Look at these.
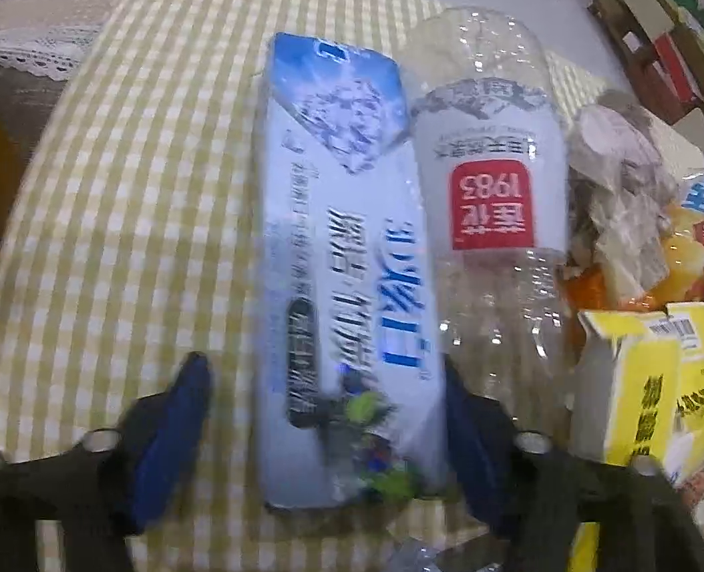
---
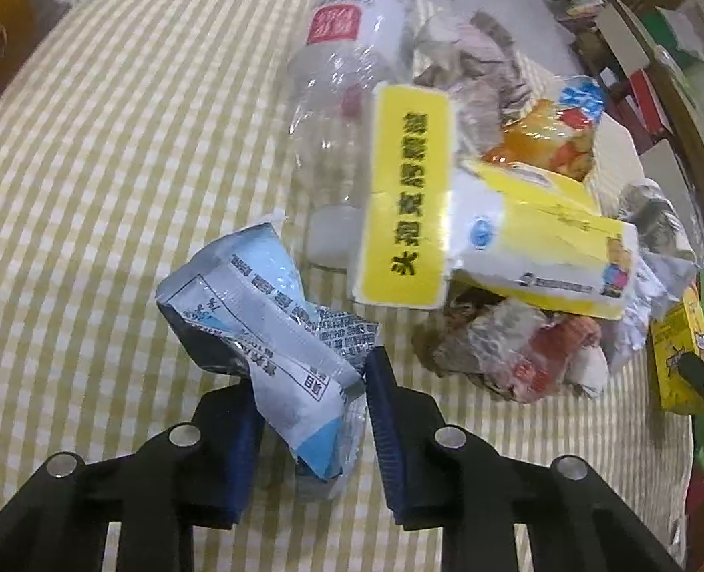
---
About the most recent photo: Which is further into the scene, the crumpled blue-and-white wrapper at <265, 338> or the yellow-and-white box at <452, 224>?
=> The yellow-and-white box sits farther back.
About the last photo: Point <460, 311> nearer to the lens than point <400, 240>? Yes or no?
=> No.
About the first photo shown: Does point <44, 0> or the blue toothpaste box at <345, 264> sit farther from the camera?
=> My answer is point <44, 0>.
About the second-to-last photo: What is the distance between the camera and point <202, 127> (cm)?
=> Point <202, 127> sits about 13.2 centimetres away.
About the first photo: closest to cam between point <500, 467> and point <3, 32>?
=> Point <500, 467> sits closer.
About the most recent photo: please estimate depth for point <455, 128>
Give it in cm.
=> About 12.3 centimetres.
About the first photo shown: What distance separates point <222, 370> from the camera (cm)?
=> Point <222, 370> sits about 11.3 centimetres away.
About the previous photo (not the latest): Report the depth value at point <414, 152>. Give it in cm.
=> Estimated at 12.1 centimetres.
